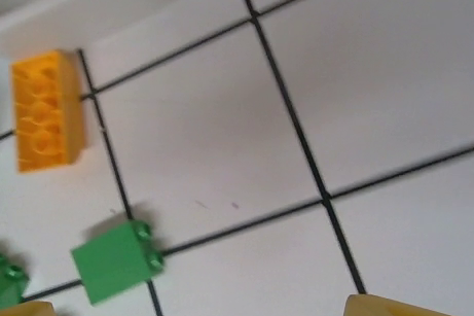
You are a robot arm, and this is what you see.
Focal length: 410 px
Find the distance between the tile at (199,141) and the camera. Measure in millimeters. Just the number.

215

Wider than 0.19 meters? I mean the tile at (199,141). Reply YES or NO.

NO

